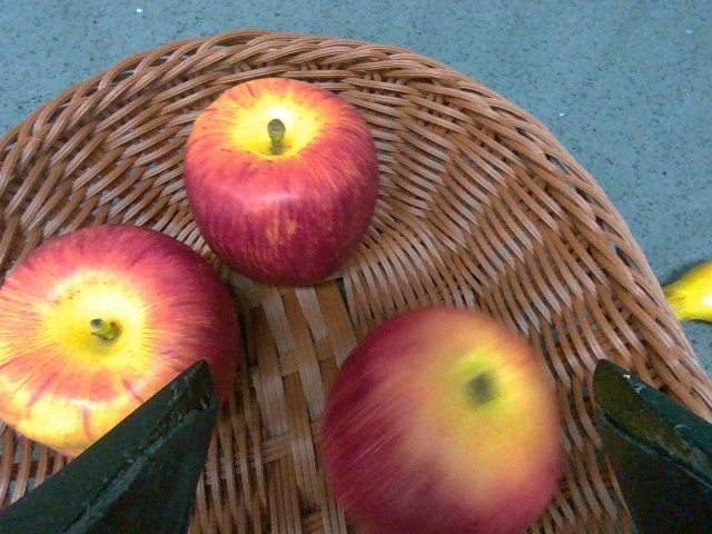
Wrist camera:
Is pixel (283, 483) in front of pixel (659, 490), as seen from the camera?
No
Is pixel (361, 349) in front of pixel (161, 185), as seen from the camera?
Yes
Is pixel (261, 297) in front of pixel (581, 423), as seen from the camera?
No
So how far away from us is pixel (643, 164) in this picture, in mm? Roughly is fine.
254 millimeters
Report the point-to-point distance between pixel (643, 164) and pixel (659, 490). In mm, please. Roughly is fine.
231 millimeters
Please compute the straight-line distance between pixel (581, 423) and pixel (361, 349). In mm, please. Roughly is fine.
95 millimeters
